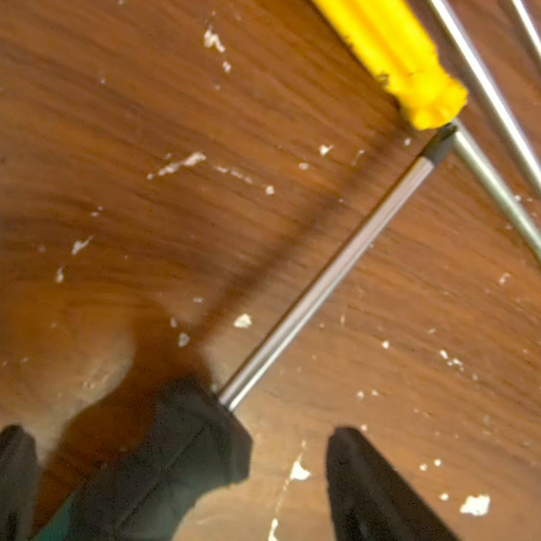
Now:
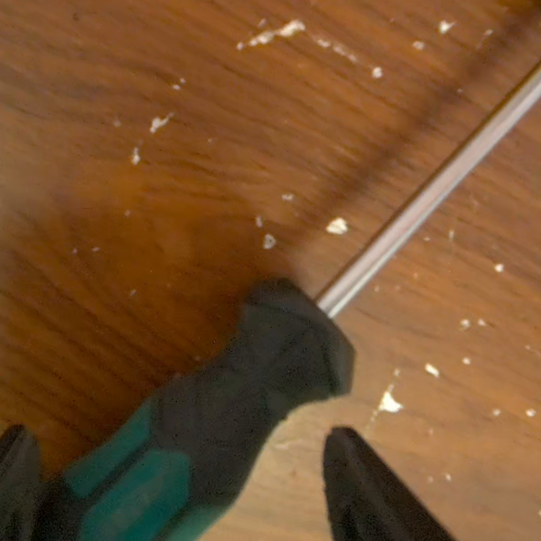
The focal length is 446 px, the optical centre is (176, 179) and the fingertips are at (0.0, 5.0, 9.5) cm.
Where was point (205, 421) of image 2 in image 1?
[118, 515]
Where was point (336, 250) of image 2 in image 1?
[242, 342]
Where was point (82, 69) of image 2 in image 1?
[8, 204]
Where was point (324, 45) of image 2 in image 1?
[223, 171]
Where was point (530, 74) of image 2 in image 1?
[394, 186]
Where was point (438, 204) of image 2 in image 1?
[326, 296]
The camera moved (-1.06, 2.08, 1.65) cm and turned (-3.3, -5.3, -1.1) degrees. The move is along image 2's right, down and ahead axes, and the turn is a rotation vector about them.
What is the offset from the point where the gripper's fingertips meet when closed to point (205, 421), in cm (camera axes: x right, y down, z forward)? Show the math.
In image 1: (118, 515)
Lens distortion: small, but non-square pixels can throw off triangulation
Depth by eye ≈ 8.3 cm
Right of the camera ≈ 0.5 cm
Down from the camera ≈ 4.2 cm
From the fingertips = (right, down, depth) − fingertips = (0.5, 4.2, 8.3) − (0.0, 5.0, 9.5) = (0.5, -0.8, -1.2) cm
Would the fingertips close on that exact spot? maybe
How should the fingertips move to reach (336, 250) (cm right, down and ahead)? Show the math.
In image 1: (242, 342)
Lens distortion: small, but non-square pixels can throw off triangulation
Depth by eye ≈ 11.6 cm
Right of the camera ≈ 4.2 cm
Down from the camera ≈ 1.7 cm
From the fingertips = (right, down, depth) − fingertips = (4.2, 1.7, 11.6) − (0.0, 5.0, 9.5) = (4.2, -3.3, 2.1) cm
Would the fingertips close on that exact spot? no
